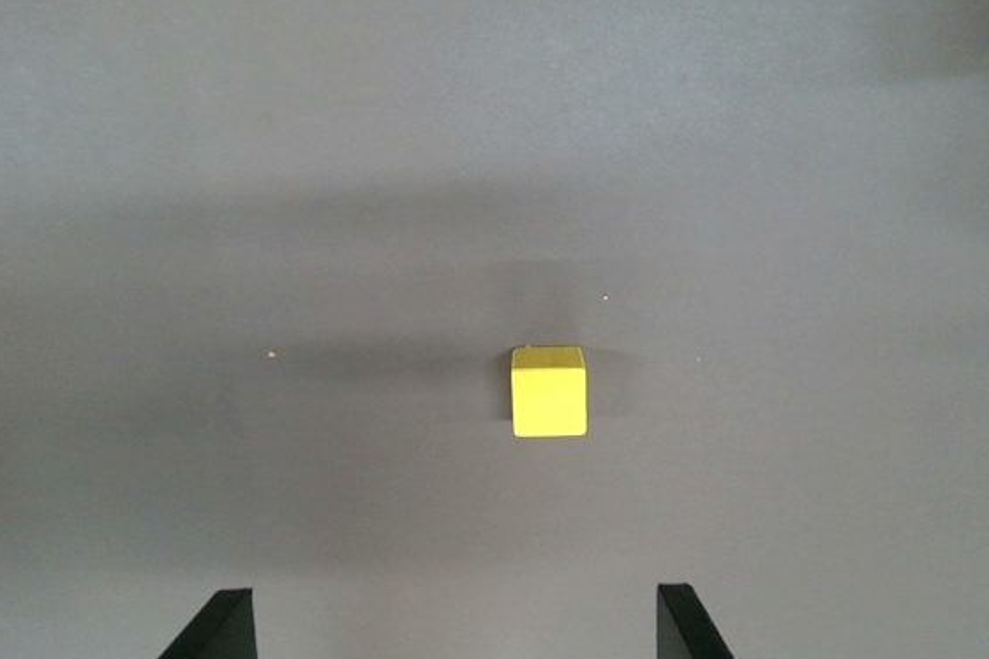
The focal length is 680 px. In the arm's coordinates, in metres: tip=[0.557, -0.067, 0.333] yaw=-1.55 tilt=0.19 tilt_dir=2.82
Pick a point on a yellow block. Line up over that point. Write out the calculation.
Yellow block: at (550, 374)
Spot straight below the gripper: (512, 295)
Gap right in the image: about 0.027 m
Gap up in the image: about -0.043 m
Image right, in the arm's axes = (cos(yaw), sin(yaw)) = (cos(-1.55), sin(-1.55)) = (0.021, -1.000)
Image up, in the arm's axes = (-sin(yaw), cos(yaw)) = (1.000, 0.021)
Move = gap right * image right + gap up * image up = 0.027 * (0.021, -1.000) + (-0.043) * (1.000, 0.021) = (-0.042, -0.028) m
Target = tip + move = (0.557, -0.067) + (-0.042, -0.028) = (0.515, -0.095) m
Distance to move = sqrt((-0.042)^2 + (-0.028)^2) = 0.050 m
Lined up before moving (within 0.02 m)? 0.050 >= 0.02, so no
